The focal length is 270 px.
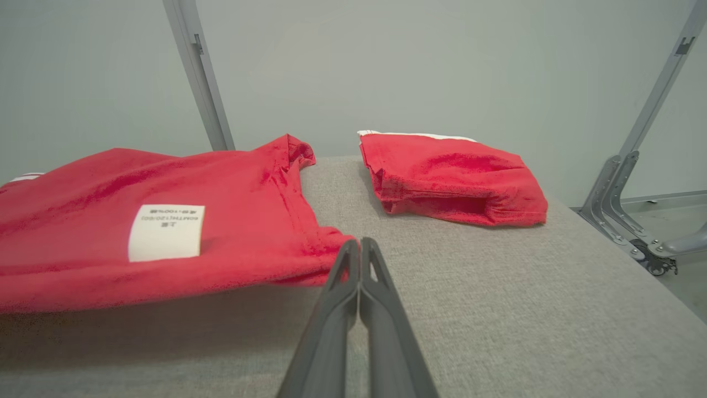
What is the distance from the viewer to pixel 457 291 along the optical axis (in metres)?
0.179

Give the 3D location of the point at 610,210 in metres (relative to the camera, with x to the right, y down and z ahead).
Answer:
(0.732, -0.027, 0.744)

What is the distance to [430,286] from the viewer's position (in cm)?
18.1

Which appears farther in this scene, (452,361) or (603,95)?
(603,95)

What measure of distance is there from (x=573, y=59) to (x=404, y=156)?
54.7 cm

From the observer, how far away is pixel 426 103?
23.36 inches

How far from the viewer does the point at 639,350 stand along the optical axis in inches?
5.68

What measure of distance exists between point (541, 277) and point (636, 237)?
79.4 cm

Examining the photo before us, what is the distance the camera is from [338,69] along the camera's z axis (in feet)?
1.810

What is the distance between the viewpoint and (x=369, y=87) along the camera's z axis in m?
0.572

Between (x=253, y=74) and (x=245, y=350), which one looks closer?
(x=245, y=350)

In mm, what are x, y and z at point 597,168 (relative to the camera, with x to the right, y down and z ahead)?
(643, -136, 690)

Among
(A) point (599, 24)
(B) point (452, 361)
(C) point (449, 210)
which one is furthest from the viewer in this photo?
(A) point (599, 24)

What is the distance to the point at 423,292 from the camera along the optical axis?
0.177m

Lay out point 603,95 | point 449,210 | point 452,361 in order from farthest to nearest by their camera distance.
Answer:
point 603,95, point 449,210, point 452,361

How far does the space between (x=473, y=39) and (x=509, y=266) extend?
20.34 inches

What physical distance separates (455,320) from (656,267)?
832 mm

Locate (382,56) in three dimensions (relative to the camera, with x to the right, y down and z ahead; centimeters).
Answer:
(6.2, -32.7, 53.9)

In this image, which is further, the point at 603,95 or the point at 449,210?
the point at 603,95

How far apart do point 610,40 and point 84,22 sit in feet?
3.359

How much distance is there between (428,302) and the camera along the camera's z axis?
17.1 cm

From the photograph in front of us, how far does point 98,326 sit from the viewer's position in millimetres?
155
